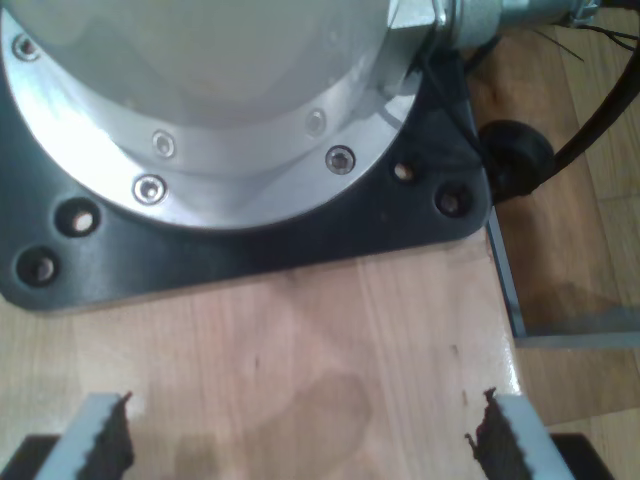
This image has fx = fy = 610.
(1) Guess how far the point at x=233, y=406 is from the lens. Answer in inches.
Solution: 7.0 in.
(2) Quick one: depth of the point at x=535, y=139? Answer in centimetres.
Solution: 19.1 cm from the camera.
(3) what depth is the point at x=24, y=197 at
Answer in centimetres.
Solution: Roughly 17.6 cm from the viewpoint.
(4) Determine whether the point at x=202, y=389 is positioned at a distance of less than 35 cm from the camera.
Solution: yes
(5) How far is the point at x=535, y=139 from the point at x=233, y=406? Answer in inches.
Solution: ~4.8 in
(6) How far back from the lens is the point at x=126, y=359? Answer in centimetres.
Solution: It's roughly 17.6 cm from the lens.
